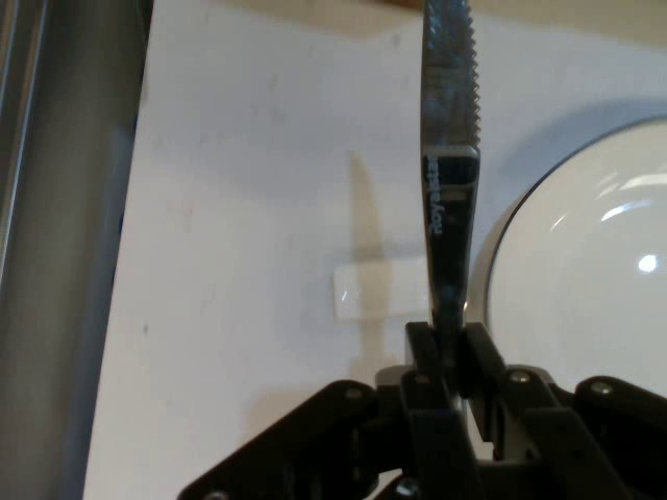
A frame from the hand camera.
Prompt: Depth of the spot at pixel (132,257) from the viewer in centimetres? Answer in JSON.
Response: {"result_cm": 39.6}

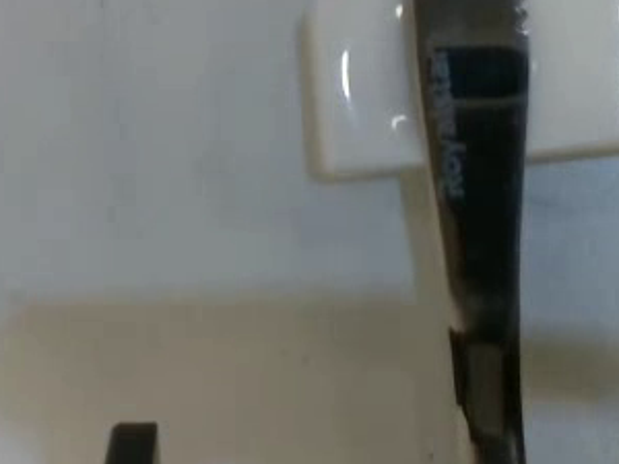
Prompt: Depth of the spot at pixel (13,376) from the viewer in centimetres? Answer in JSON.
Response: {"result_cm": 22.9}

